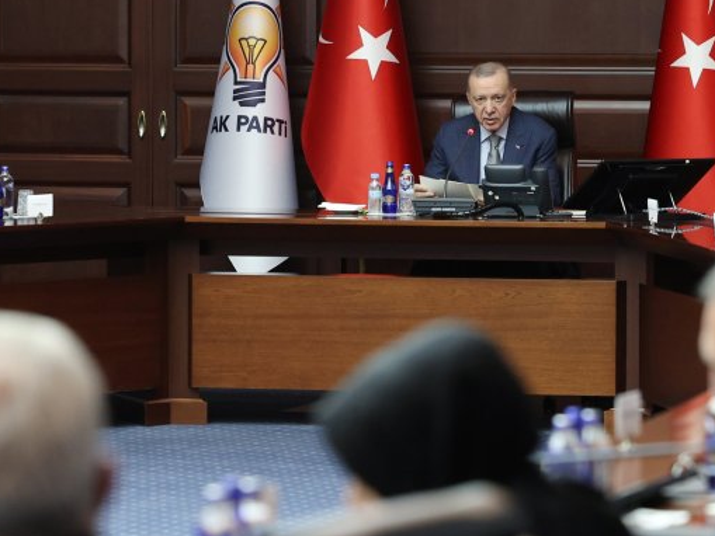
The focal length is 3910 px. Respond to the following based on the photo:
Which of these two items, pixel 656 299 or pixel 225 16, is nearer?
pixel 656 299

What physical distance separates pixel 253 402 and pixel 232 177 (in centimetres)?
125

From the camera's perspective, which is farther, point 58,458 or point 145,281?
point 145,281

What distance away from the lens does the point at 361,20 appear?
16132 mm

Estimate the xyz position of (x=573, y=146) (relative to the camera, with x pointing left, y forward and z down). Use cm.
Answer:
(-85, 1529, -48)

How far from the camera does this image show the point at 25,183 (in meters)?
17.5

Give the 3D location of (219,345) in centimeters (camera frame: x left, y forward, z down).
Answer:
(49, 1395, 28)

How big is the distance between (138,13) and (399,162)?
177cm

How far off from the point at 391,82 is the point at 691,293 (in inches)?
143

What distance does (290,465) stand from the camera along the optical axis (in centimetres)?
1236

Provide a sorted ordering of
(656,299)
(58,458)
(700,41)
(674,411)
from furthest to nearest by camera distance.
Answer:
(700,41), (656,299), (674,411), (58,458)

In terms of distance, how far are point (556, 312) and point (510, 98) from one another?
4.53ft

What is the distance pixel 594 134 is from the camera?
16.7m

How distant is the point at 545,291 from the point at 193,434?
1.32m

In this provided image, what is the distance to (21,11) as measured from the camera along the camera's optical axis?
689 inches

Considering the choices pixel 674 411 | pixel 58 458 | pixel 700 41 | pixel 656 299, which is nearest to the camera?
pixel 58 458

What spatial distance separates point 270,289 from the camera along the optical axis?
13.8m

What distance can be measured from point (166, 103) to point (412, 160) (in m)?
1.40

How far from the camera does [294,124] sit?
16.9 meters

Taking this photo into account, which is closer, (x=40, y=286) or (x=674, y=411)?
(x=674, y=411)

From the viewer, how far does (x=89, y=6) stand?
17327 millimetres

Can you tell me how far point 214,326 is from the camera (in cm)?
1395

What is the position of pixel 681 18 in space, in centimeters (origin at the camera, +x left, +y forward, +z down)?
(-132, 1589, -102)
